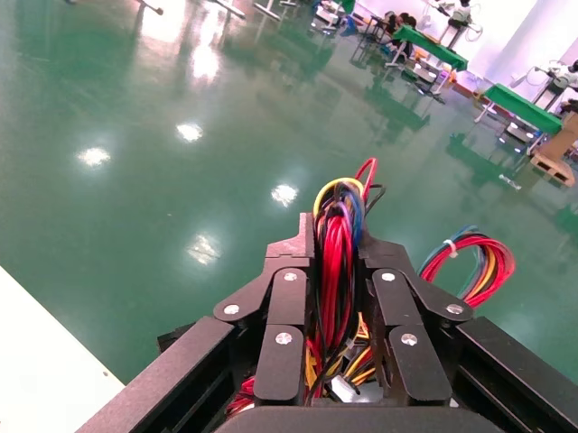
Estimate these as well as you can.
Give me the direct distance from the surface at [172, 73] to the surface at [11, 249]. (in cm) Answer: 166
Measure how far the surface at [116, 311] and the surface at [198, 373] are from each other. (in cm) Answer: 138
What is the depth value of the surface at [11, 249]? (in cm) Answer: 134
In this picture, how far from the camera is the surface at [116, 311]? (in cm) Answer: 131
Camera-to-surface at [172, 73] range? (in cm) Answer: 262
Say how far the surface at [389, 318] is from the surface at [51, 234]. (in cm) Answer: 160
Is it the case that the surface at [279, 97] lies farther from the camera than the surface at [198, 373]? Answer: yes
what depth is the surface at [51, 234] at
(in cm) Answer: 144
